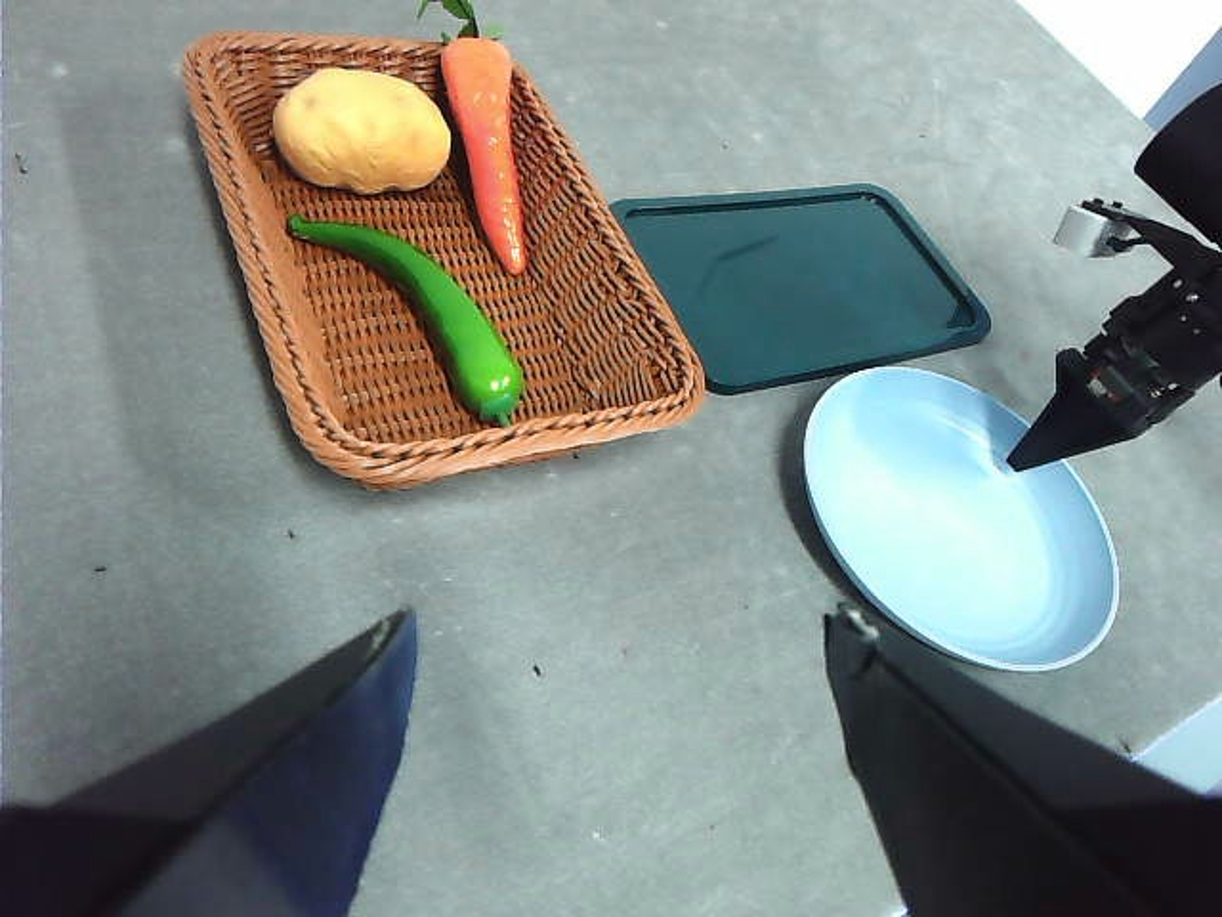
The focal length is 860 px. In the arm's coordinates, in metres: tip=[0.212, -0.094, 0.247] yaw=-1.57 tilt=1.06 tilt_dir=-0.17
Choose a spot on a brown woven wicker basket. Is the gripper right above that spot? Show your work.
Brown woven wicker basket: at (592, 333)
Going straight down, the gripper lands: below the image
Offset right in the image ~ 0.041 m
Offset up in the image ~ 0.285 m
Image right, in the arm's axes = (cos(yaw), sin(yaw)) = (cos(-1.57), sin(-1.57)) = (0.001, -1.000)
Image up, in the arm's axes = (-sin(yaw), cos(yaw)) = (1.000, 0.001)
Move = offset right * image right + offset up * image up = 0.041 * (0.001, -1.000) + 0.285 * (1.000, 0.001) = (0.285, -0.041) m
New position = tip + move = (0.212, -0.094) + (0.285, -0.041) = (0.497, -0.135) m
Length of the move = sqrt(0.285**2 + (-0.041)**2) = 0.288 m
Lined up (within 0.02 m)? 0.288 >= 0.02, so no
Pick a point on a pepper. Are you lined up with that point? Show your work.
Pepper: at (485, 373)
Going straight down, the gripper lands: below the image
Offset right in the image ~ -0.014 m
Offset up in the image ~ 0.227 m
Image right, in the arm's axes = (cos(yaw), sin(yaw)) = (cos(-1.57), sin(-1.57)) = (0.001, -1.000)
Image up, in the arm's axes = (-sin(yaw), cos(yaw)) = (1.000, 0.001)
Move = offset right * image right + offset up * image up = -0.014 * (0.001, -1.000) + 0.227 * (1.000, 0.001) = (0.227, 0.014) m
New position = tip + move = (0.212, -0.094) + (0.227, 0.014) = (0.439, -0.080) m
Length of the move = sqrt(0.227**2 + 0.014**2) = 0.227 m
Lined up (within 0.02 m)? 0.227 >= 0.02, so no
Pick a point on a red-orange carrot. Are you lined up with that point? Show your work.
Red-orange carrot: at (478, 65)
Going straight down, the gripper lands: below the image
Offset right in the image ~ -0.045 m
Offset up in the image ~ 0.420 m
Image right, in the arm's axes = (cos(yaw), sin(yaw)) = (cos(-1.57), sin(-1.57)) = (0.001, -1.000)
Image up, in the arm's axes = (-sin(yaw), cos(yaw)) = (1.000, 0.001)
Move = offset right * image right + offset up * image up = -0.045 * (0.001, -1.000) + 0.420 * (1.000, 0.001) = (0.420, 0.045) m
New position = tip + move = (0.212, -0.094) + (0.420, 0.045) = (0.632, -0.049) m
Length of the move = sqrt(0.420**2 + 0.045**2) = 0.422 m
Lined up (within 0.02 m)? 0.422 >= 0.02, so no
